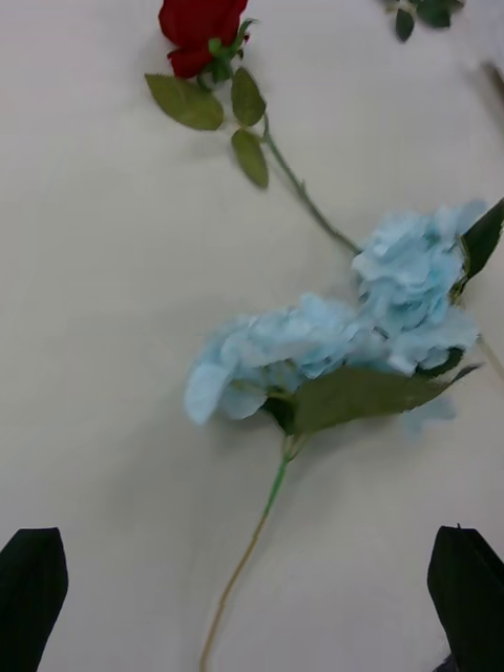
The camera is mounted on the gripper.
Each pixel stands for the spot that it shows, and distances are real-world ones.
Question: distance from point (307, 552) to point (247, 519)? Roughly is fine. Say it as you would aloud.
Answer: Six centimetres

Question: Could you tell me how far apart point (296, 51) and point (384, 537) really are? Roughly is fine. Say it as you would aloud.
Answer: Forty-nine centimetres

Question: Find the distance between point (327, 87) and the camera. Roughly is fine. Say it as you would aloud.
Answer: Forty-five centimetres

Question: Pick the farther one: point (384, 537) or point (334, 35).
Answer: Point (334, 35)

